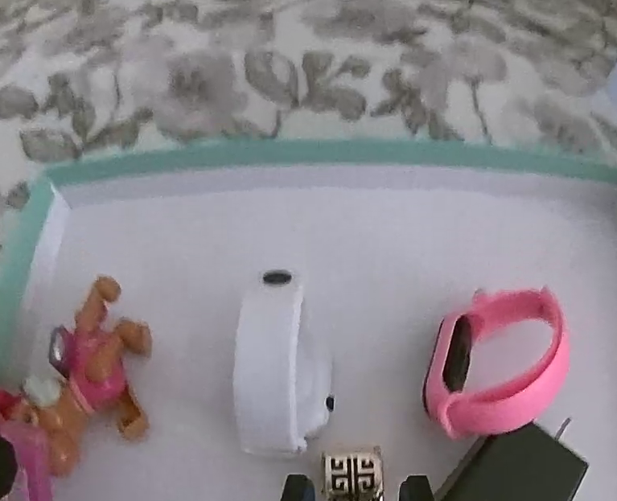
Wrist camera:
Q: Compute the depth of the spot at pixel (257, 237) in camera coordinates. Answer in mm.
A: 221 mm, roughly.
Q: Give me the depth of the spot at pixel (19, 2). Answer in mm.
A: It's 402 mm away.
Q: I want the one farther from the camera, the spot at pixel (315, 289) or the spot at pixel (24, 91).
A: the spot at pixel (24, 91)
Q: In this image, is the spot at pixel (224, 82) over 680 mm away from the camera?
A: No.
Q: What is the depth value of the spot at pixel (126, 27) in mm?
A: Its depth is about 333 mm.
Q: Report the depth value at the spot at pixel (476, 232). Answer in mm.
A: Depth: 217 mm.
